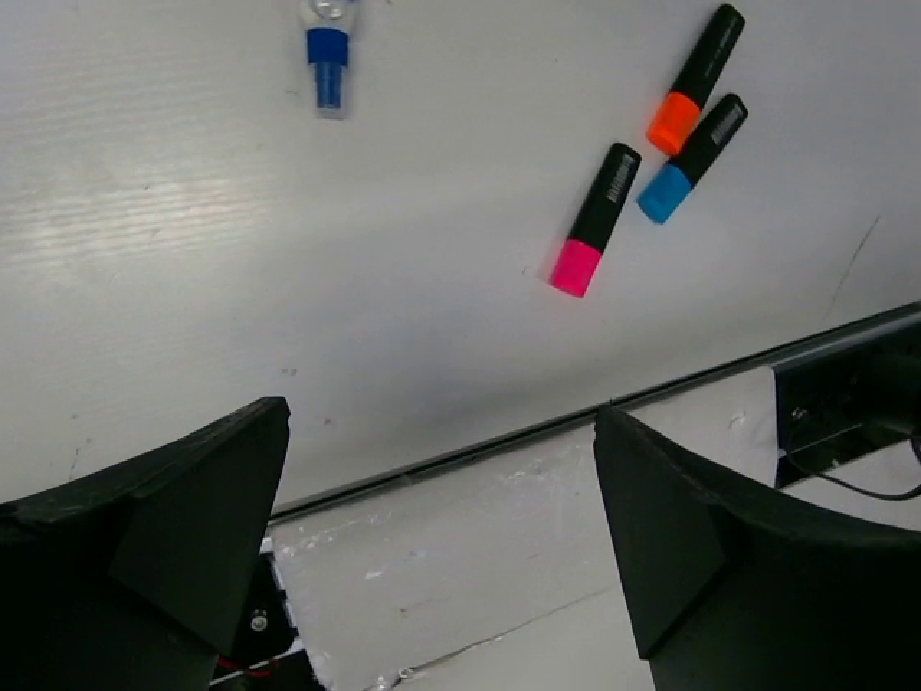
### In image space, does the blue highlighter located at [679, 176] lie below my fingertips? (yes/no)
No

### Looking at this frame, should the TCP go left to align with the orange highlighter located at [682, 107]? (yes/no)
No

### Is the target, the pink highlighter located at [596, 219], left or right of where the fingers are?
Right

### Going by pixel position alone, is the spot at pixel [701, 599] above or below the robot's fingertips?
Below

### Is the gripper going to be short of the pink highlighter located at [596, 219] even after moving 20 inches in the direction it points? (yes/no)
No

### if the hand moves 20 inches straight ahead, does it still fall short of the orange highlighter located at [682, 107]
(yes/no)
No

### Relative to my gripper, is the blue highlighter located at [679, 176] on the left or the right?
Right

